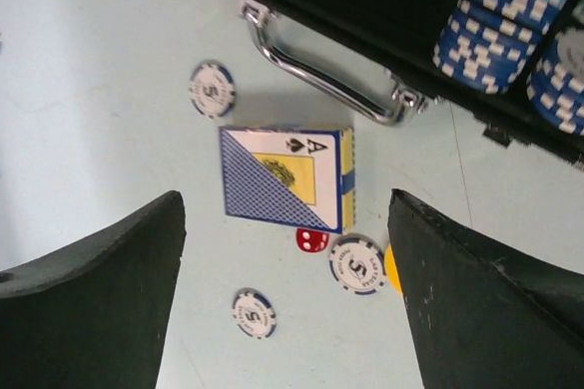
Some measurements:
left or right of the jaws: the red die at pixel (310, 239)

Right.

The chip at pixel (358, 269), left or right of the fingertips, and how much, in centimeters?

Right by 4.8 cm.

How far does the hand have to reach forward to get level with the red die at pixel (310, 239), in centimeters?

Approximately 5.4 cm.

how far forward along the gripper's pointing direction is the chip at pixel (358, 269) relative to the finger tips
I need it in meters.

Approximately 0.039 m.

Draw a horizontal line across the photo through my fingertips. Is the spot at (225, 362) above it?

No.

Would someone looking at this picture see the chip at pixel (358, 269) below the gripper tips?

Yes.

